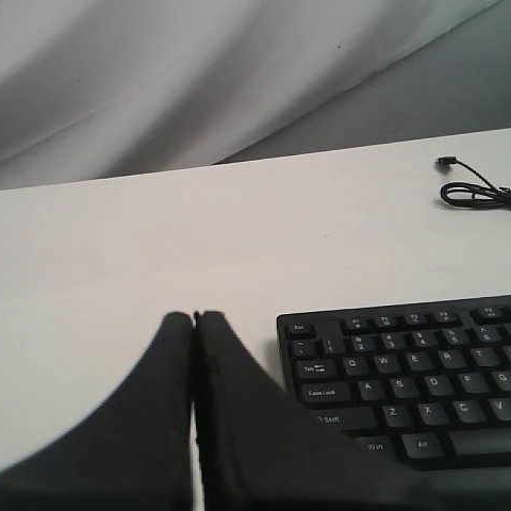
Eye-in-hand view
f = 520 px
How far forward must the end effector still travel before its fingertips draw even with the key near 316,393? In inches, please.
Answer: 6.2
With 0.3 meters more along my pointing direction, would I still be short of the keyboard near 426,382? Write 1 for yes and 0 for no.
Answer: 0
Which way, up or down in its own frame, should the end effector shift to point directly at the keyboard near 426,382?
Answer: down
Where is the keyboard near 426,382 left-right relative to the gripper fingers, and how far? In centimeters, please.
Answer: 13.7 right
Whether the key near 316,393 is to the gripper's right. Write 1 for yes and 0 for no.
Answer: 1
